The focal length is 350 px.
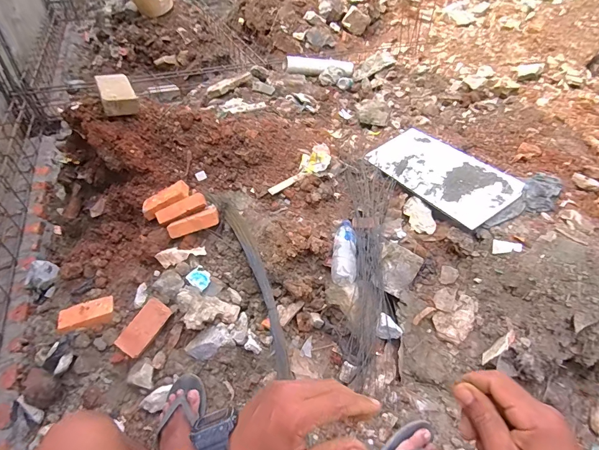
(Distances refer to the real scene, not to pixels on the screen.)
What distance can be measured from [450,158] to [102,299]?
1.277 m

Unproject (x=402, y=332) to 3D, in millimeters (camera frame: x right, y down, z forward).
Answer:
(287, 299, 968)

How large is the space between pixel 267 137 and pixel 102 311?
2.667 ft

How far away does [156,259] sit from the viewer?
1110 mm

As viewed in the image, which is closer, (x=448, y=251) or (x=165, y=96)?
(x=448, y=251)

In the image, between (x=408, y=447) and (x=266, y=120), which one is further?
(x=266, y=120)

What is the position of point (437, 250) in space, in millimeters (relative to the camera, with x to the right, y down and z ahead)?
(430, 81, 1092)

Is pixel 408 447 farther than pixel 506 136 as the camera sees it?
No

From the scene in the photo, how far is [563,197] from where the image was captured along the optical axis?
1054 mm

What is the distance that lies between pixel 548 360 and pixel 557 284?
7.34 inches

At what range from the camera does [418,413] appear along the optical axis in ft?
2.937

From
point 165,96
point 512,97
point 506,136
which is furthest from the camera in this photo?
point 165,96

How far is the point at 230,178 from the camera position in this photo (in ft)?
4.142

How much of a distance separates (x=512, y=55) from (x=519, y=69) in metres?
0.148

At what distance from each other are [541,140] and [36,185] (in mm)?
2286

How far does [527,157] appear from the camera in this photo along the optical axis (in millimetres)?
1221

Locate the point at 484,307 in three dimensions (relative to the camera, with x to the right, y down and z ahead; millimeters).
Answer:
(499, 222, 944)

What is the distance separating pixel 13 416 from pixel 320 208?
108.3cm

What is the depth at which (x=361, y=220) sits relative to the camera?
3.730ft

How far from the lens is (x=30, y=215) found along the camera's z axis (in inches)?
64.52

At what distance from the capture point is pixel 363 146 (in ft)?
4.931

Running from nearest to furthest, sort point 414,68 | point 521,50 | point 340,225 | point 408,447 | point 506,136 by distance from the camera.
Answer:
point 408,447, point 340,225, point 506,136, point 521,50, point 414,68

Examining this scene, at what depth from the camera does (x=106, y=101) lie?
46.95 inches
